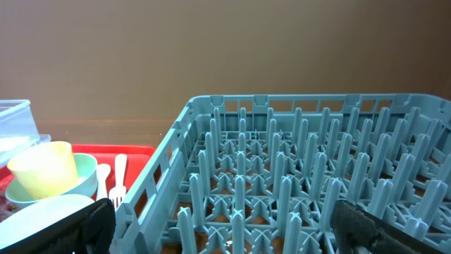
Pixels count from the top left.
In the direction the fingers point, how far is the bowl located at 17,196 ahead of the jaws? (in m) 0.179 m
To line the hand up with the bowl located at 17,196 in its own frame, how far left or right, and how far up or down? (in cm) left by 29.5 cm, down by 15.5 cm
